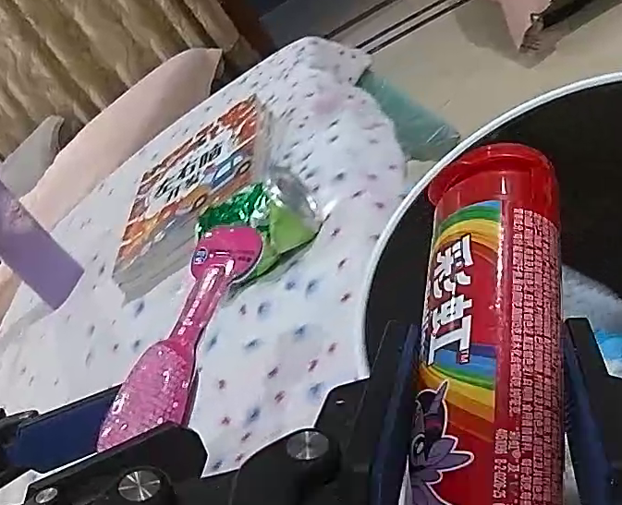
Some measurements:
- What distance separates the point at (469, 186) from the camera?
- 11.7 cm
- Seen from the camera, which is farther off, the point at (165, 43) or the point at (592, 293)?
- The point at (165, 43)
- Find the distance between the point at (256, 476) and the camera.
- 7.8 cm
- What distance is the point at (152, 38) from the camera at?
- 227.7 cm
